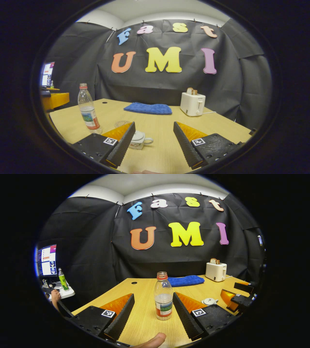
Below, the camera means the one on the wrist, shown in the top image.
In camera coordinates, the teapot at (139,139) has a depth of 17.7 cm.
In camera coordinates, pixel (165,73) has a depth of 69.2 cm.
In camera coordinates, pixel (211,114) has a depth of 46.7 cm.
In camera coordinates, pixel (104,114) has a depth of 42.3 cm.
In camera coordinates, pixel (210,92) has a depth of 60.4 cm.
